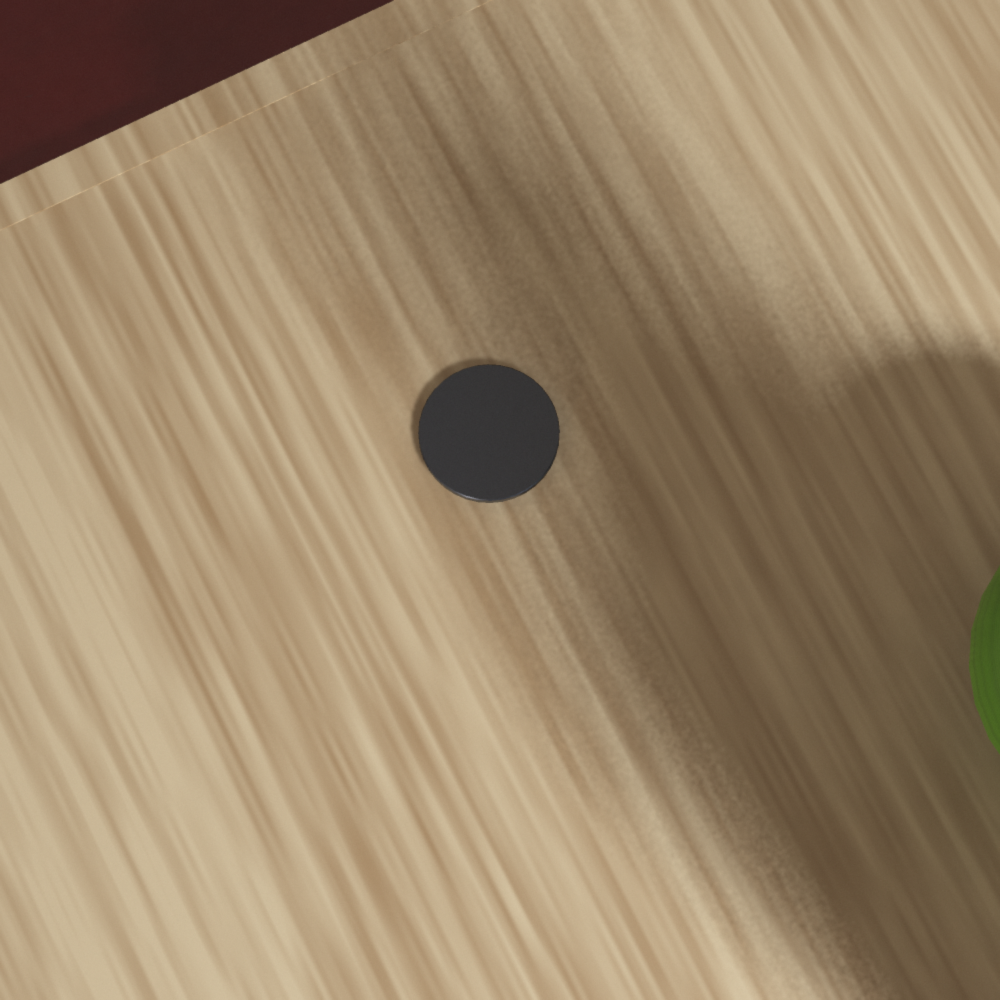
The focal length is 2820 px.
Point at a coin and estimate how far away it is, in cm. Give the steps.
Pixel: (489, 433)
Edges: (439, 384), (538, 482)
Span in the image = sqrt((538 - 439)^2 + (482 - 384)^2) = 139 px
Actual span ≈ 2.5 cm
Distance from the camera = focal length * actual span / span in the image = 2820 * 2.5 / 139 = 50.7 cm
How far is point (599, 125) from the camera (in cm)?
52.0
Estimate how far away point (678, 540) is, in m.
0.501
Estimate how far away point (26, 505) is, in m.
0.503
